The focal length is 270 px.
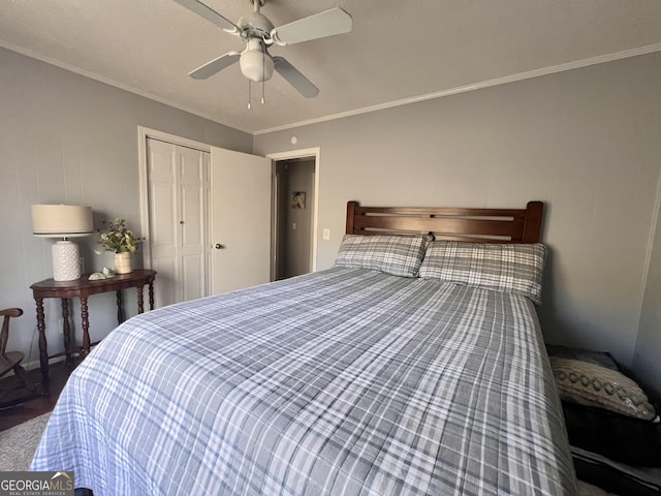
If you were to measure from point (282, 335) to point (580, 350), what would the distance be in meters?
2.14

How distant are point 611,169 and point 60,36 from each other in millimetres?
3745

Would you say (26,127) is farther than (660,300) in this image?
Yes

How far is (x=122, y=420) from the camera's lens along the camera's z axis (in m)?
0.87

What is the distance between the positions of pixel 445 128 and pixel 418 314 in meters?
1.83

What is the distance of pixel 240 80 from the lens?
86.0 inches

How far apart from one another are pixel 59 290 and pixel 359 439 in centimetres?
234

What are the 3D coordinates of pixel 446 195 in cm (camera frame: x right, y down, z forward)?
(104, -47, 238)

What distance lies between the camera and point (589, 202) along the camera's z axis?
1.87 meters

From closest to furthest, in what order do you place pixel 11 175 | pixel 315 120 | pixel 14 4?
pixel 14 4
pixel 11 175
pixel 315 120

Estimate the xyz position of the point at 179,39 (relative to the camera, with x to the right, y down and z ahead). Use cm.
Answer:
(-97, -134, 171)

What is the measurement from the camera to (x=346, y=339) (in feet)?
3.29

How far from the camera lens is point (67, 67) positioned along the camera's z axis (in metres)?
2.08

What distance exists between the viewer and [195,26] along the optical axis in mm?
1587

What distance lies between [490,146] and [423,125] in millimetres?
600

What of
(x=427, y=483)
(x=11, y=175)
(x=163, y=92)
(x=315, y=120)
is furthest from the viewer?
(x=315, y=120)

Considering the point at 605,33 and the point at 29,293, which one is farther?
the point at 29,293

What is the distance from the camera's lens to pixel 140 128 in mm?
2533

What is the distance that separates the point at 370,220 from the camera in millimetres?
2750

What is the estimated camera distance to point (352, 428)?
0.59m

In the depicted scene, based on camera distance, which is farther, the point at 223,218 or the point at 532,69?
the point at 223,218

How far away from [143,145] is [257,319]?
2.41 meters

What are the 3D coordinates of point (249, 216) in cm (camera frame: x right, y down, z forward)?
(-103, -40, 339)
